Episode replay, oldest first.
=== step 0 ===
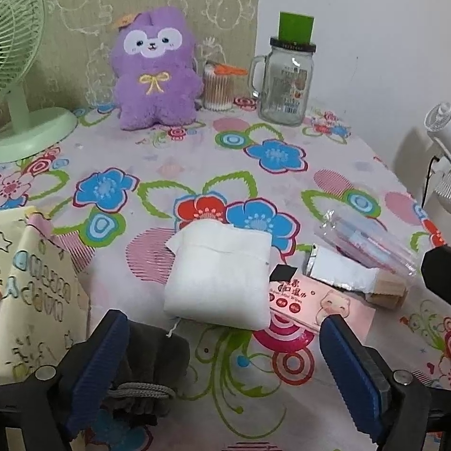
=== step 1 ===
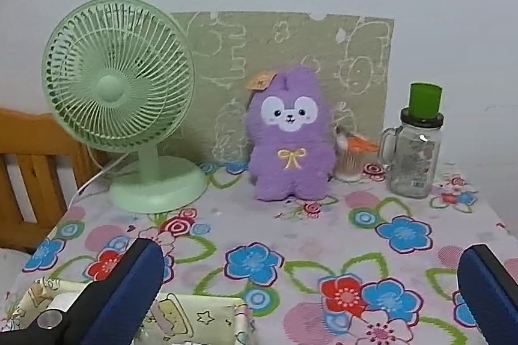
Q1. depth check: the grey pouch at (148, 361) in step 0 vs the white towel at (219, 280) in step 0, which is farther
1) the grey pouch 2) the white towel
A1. 2

